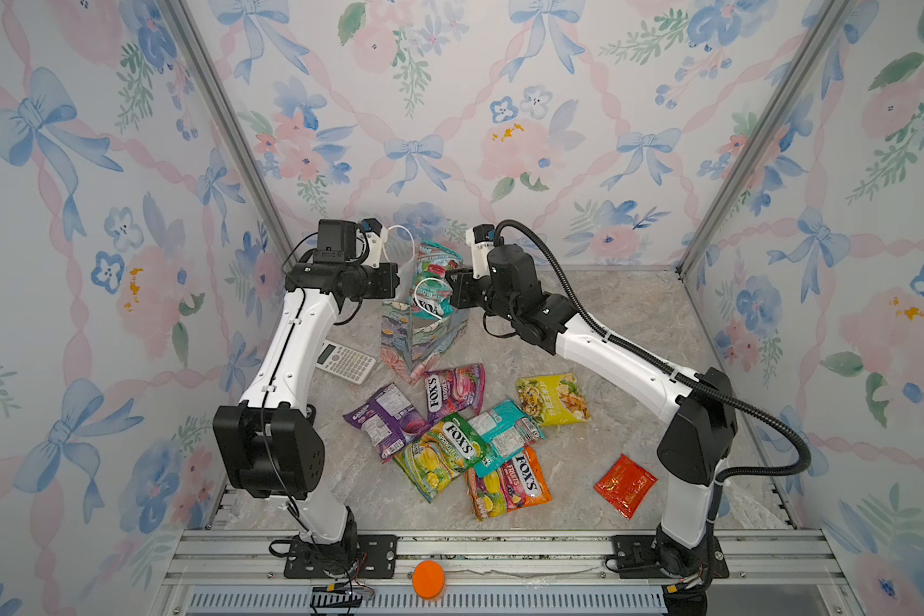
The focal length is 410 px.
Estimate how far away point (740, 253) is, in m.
1.03
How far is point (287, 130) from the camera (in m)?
0.94
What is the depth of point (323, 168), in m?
1.01
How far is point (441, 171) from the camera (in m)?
1.03
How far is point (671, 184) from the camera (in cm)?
105.2
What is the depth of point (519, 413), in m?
0.91
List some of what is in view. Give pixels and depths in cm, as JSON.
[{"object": "yellow chips bag", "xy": [555, 399], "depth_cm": 94.1}, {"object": "purple snack packet", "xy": [389, 419], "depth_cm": 89.1}, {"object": "magenta Fox's candy bag", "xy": [457, 389], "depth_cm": 92.7}, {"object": "white calculator", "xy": [338, 360], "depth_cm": 100.8}]
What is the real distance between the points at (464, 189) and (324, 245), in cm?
53.2
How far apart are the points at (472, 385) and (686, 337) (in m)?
0.59
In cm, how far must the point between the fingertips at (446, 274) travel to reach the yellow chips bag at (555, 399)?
39.7
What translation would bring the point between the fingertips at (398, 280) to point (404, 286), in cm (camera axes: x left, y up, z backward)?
-0.7, -1.1, -3.7
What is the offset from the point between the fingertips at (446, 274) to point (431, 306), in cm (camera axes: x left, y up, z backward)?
3.2, -6.4, -2.4
